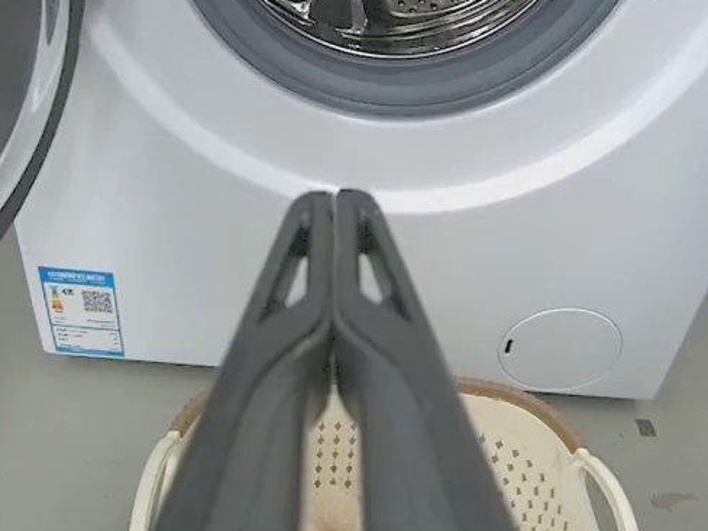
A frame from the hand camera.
estimated depth of the point at <162, 170>	22.1 in
measured distance the point at <659, 22> to the point at <688, 96>	2.3 in
nearer of the point at <83, 486> and the point at <688, 96>	the point at <688, 96>
direct distance the point at <521, 198>–the point at <26, 439>	19.4 in
estimated 3D distance, the point at <162, 170> to the point at <83, 486>	11.4 in
viewer distance to the point at <659, 22>	19.3 in
the point at <26, 439> or the point at <521, 198> farther away	the point at <26, 439>
distance camera to the point at <511, 44>	20.2 in
